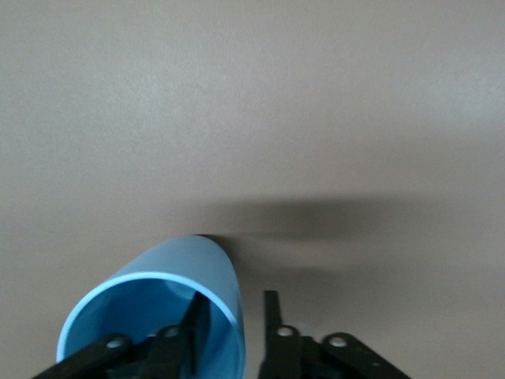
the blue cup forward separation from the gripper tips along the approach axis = 35 mm
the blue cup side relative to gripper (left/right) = left
